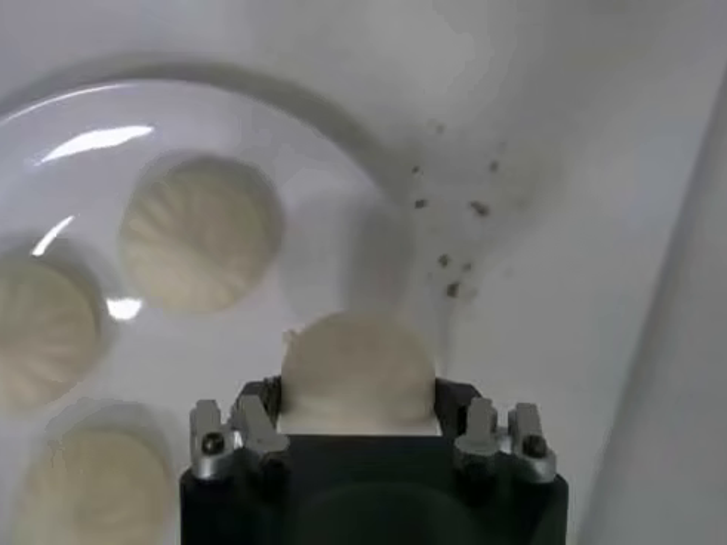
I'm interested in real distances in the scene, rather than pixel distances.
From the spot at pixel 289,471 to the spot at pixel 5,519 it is 24.9 cm.
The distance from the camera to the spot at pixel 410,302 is 31.5 cm.
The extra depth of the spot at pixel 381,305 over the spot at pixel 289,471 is 16.8 cm.
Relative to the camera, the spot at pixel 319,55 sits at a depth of 30.6 cm.
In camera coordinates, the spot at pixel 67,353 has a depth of 26.8 cm.
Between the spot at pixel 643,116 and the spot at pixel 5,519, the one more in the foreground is the spot at pixel 5,519.
